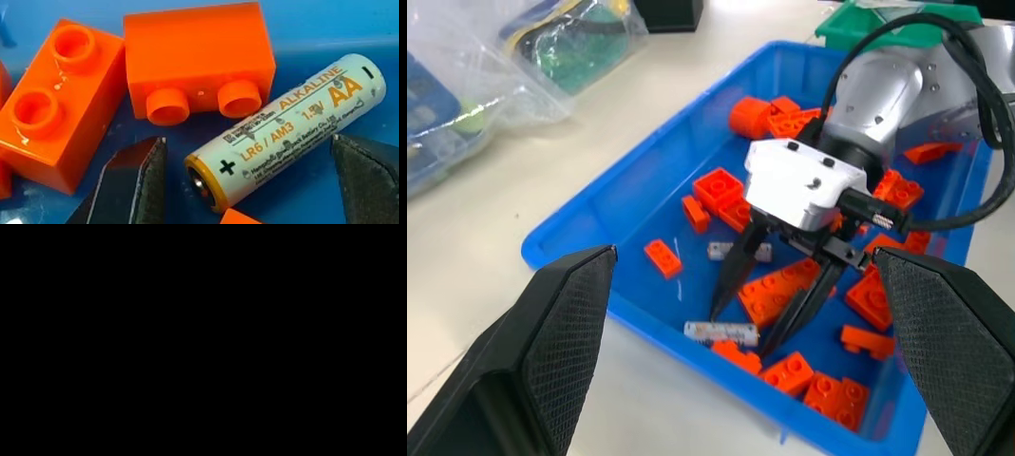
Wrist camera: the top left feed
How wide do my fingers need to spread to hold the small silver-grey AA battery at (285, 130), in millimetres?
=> 13 mm.
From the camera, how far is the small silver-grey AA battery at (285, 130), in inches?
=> 3.9 in.
